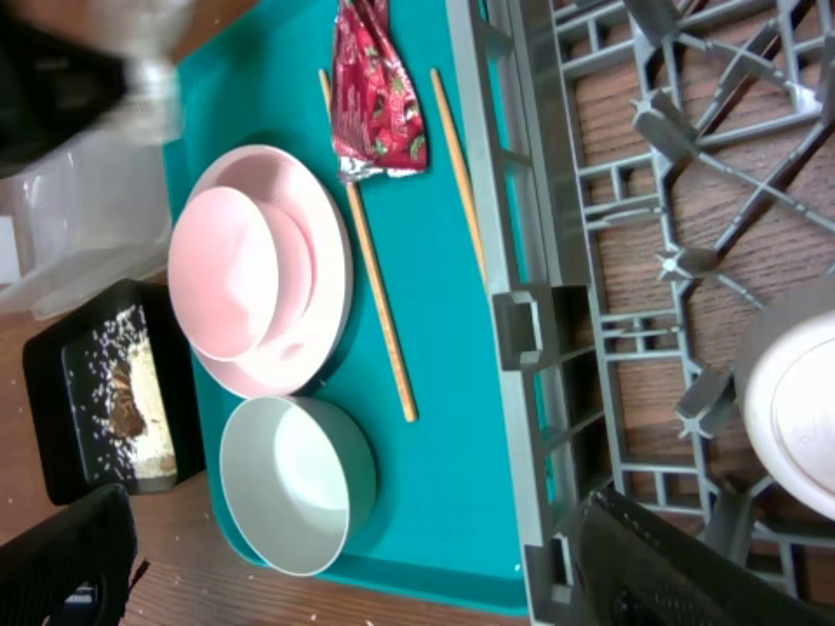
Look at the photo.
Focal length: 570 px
Is the gripper's aim off the grey rack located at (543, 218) by no more than 4 centimetres? Yes or no?
No.
Measure the gap from the fingertips to the pink plate located at (223, 263). Use cm.
36.4
In the wrist camera's image, what's the vertical gap between the teal tray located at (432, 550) and the gripper's pointing direction in cm? Use signs: + is up.
-21.5
By how much, and which way, is the teal tray off to the side of the gripper in cm? Positive means right.
+4.8
What advance is still needed to bring the fingertips level with the teal tray in cm?
19.0
Range to the grey rack in cm?
24.1
